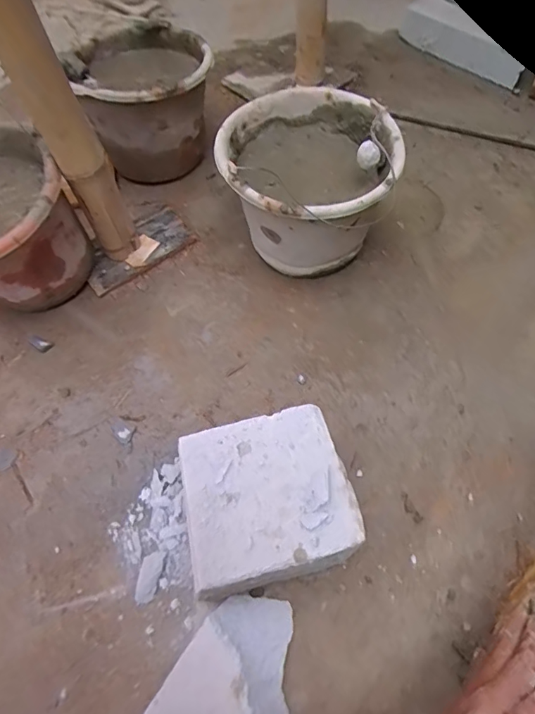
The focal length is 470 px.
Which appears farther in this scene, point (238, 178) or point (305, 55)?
point (305, 55)

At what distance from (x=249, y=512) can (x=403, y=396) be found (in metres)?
0.301

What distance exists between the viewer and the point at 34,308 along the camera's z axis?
825mm

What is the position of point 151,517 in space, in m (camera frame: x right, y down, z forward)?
(-0.153, 0.211, 0.614)

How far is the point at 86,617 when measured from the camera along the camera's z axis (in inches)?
22.30

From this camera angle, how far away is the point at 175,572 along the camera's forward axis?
0.580 meters

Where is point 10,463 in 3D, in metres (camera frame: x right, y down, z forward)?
(-0.373, 0.155, 0.679)

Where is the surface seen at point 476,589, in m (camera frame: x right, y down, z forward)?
(0.245, 0.271, 0.546)

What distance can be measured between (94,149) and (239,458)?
48.2cm

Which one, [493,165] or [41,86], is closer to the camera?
[41,86]

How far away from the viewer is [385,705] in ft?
1.620

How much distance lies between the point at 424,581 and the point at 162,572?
319 millimetres

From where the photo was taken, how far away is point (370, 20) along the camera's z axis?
4.331ft

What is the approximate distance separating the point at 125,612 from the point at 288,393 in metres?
0.355

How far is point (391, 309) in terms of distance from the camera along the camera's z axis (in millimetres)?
776

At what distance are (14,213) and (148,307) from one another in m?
0.260

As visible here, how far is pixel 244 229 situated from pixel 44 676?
0.750m

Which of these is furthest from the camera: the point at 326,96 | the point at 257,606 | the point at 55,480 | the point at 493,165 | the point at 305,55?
the point at 305,55

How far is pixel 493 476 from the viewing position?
2.027 ft

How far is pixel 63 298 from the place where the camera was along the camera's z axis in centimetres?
83.3

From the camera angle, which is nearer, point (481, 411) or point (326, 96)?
point (481, 411)

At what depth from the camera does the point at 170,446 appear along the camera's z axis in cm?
67.3

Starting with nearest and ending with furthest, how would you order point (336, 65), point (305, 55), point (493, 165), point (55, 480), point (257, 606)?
point (257, 606) → point (55, 480) → point (493, 165) → point (305, 55) → point (336, 65)
